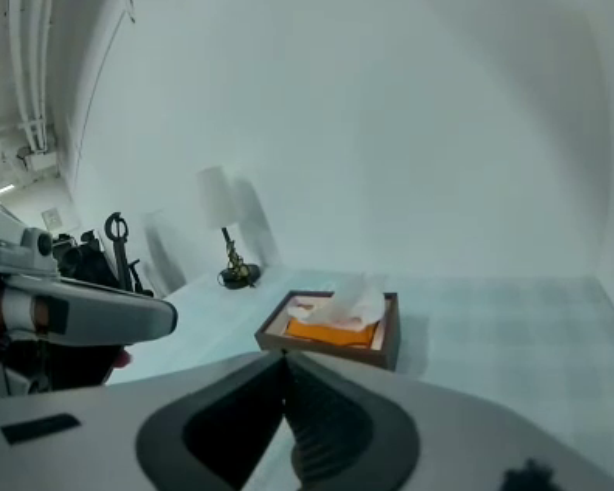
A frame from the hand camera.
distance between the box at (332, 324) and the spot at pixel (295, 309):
98 millimeters
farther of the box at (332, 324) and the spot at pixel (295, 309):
the spot at pixel (295, 309)
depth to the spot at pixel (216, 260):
1033 millimeters
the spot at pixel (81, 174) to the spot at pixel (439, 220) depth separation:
1869 millimeters
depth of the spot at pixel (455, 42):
301 millimeters
